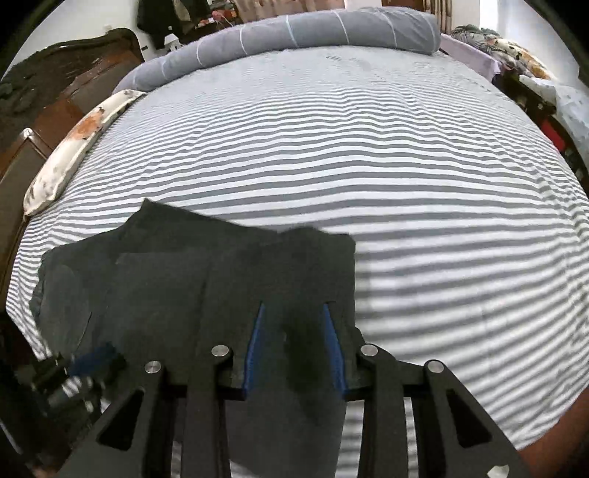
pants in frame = Yes
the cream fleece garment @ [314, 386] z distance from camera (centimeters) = No cream fleece garment visible
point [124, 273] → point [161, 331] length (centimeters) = 8.8
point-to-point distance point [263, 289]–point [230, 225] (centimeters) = 8.4
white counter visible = No
